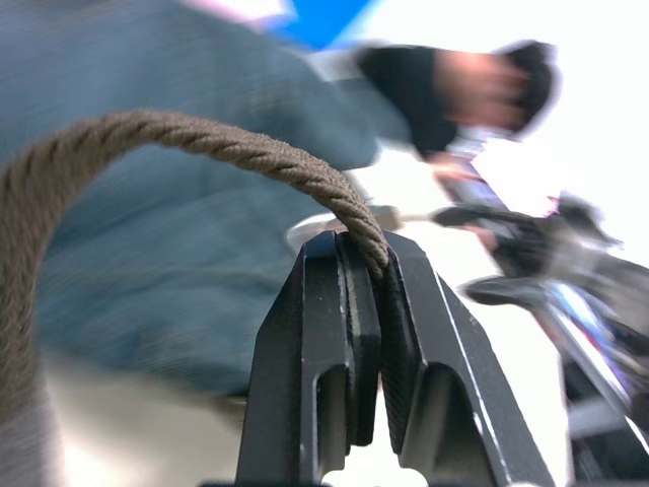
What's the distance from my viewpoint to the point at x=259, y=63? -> 28.9 centimeters
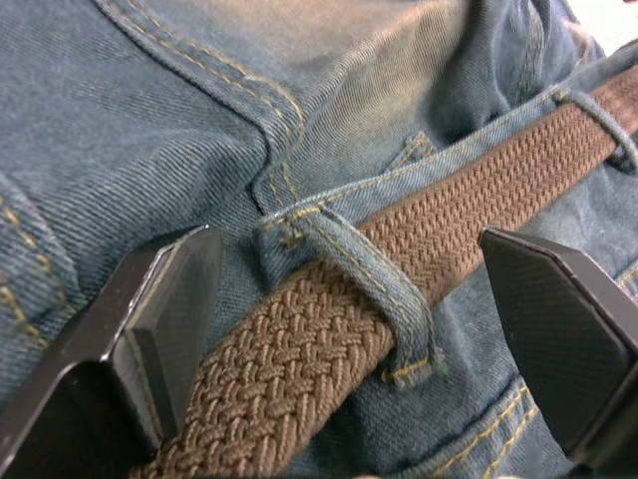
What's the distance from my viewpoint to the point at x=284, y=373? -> 8.0 centimeters
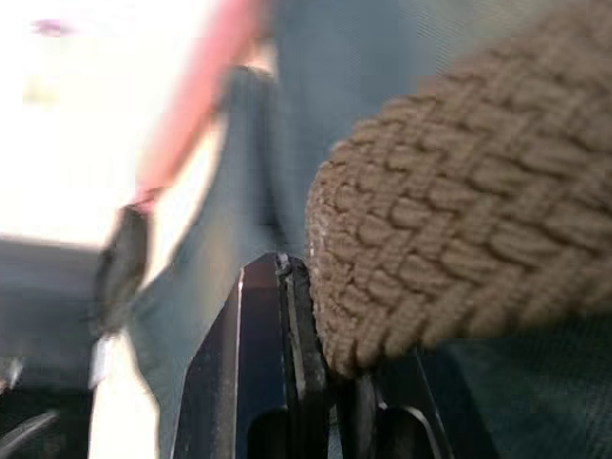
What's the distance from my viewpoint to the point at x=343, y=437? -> 6.6 centimeters
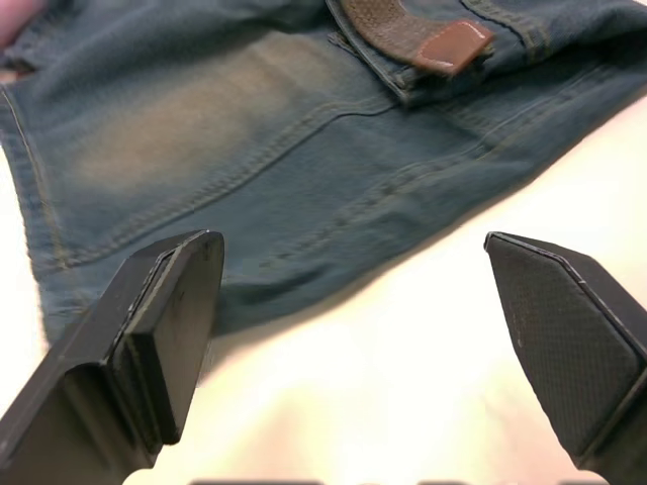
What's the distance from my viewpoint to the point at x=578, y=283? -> 6.8 centimeters
